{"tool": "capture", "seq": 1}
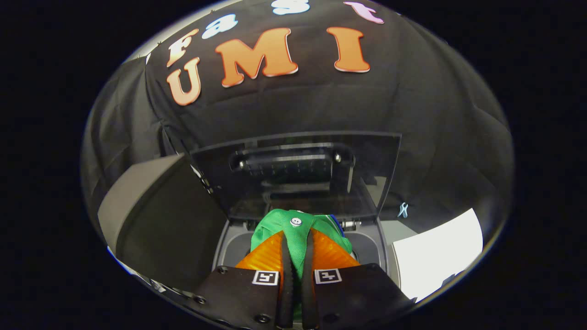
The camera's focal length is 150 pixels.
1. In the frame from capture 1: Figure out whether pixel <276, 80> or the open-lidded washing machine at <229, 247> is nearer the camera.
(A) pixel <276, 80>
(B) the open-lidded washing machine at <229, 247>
(B)
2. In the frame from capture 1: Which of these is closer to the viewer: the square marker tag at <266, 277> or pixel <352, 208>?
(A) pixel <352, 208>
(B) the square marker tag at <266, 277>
(B)
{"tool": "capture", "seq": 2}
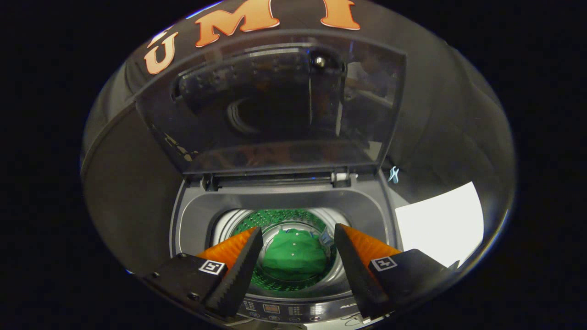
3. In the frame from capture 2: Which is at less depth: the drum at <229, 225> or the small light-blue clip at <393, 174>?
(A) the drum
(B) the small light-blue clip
(A)
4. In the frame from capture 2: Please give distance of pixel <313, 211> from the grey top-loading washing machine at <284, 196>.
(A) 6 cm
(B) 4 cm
(A)
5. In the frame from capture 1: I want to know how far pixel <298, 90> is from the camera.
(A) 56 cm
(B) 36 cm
(A)
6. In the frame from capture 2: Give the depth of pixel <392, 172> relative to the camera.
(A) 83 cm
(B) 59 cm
(A)
